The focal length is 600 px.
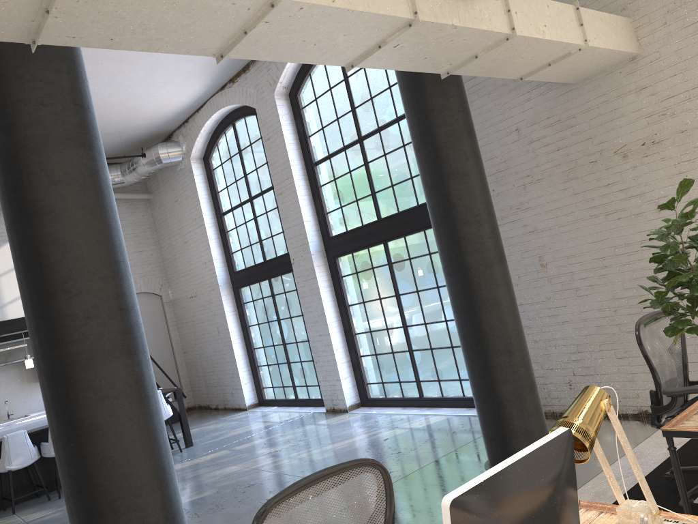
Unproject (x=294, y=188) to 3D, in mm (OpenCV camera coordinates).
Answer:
(-801, -1206, 8820)

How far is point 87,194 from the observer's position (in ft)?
9.70

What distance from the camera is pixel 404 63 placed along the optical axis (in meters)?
3.83

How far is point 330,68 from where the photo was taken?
27.2 ft

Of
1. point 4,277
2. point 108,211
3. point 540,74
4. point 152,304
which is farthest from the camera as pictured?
point 152,304

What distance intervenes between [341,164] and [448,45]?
15.7 ft

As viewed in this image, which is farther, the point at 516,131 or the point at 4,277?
the point at 4,277

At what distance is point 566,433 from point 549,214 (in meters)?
4.51

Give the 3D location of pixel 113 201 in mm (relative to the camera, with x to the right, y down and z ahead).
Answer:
(-1220, -361, 3132)

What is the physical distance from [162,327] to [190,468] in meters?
5.74

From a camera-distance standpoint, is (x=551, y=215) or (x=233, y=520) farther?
(x=551, y=215)

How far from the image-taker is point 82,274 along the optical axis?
287 cm

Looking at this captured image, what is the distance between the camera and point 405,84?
16.2 ft

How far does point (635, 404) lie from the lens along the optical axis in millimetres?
5376

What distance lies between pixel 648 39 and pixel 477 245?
84.1 inches

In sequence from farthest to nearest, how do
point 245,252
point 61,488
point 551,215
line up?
1. point 245,252
2. point 61,488
3. point 551,215

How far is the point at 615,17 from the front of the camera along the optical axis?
15.4ft

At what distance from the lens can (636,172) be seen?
5053mm

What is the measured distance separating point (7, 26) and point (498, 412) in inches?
159

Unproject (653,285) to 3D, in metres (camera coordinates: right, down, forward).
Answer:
(2.56, 0.12, 5.09)

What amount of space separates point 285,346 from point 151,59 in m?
4.89

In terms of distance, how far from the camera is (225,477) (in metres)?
6.64

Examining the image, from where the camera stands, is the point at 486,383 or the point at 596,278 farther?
the point at 596,278
